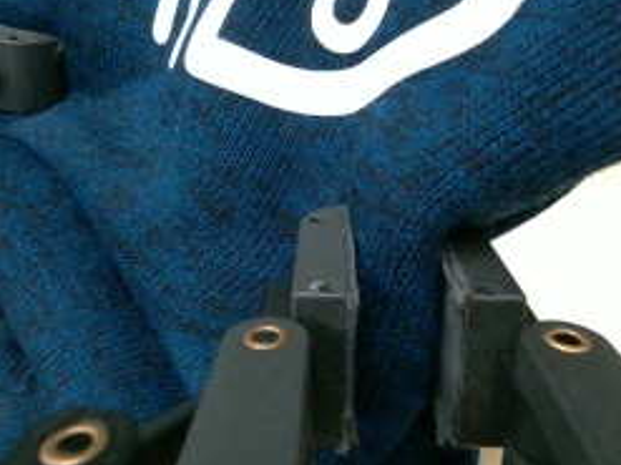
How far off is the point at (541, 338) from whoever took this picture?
About 0.066 m from the camera.

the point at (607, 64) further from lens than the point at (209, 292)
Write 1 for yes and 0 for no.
0

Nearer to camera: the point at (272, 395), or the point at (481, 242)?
the point at (272, 395)

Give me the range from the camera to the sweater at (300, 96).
The sweater at (300, 96) sits about 0.100 m away.

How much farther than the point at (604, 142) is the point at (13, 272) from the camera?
0.075 m behind.

